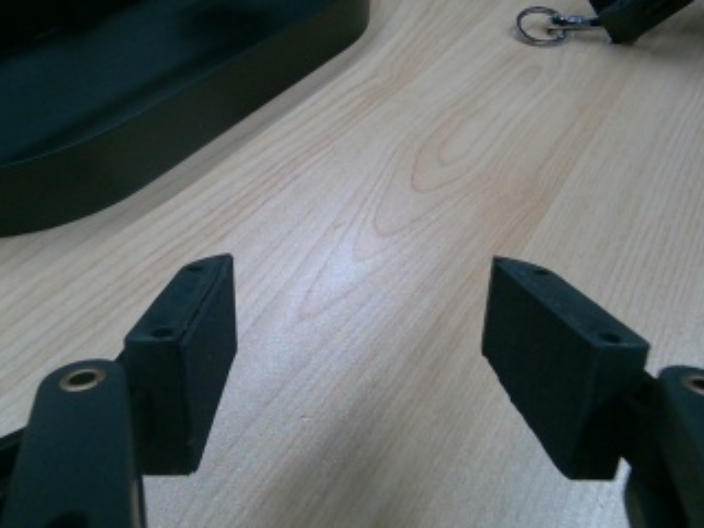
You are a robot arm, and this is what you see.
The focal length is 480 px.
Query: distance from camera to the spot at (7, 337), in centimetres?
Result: 14.5 centimetres
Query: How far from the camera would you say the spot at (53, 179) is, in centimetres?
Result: 16.2 centimetres
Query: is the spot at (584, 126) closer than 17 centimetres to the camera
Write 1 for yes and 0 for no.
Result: 0
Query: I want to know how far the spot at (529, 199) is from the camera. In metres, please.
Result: 0.197 metres
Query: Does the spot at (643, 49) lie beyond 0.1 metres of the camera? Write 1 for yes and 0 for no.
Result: 1
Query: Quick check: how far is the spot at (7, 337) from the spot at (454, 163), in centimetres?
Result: 18.0 centimetres
